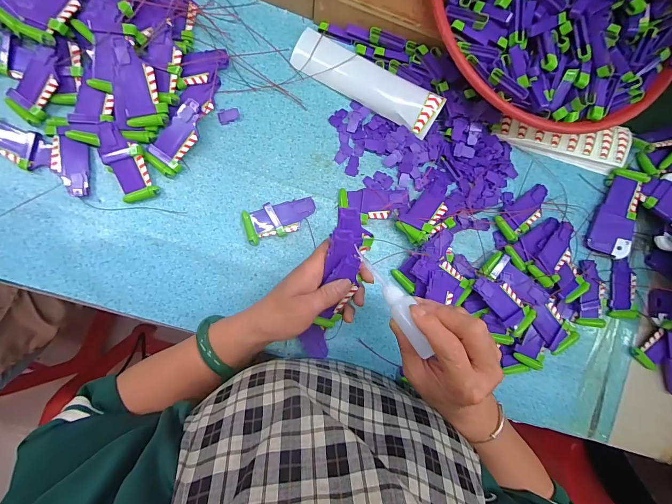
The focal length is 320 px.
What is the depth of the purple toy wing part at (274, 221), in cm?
40.5
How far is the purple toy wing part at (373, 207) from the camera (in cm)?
41.7
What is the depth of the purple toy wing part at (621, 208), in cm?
44.9
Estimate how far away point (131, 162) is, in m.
0.370
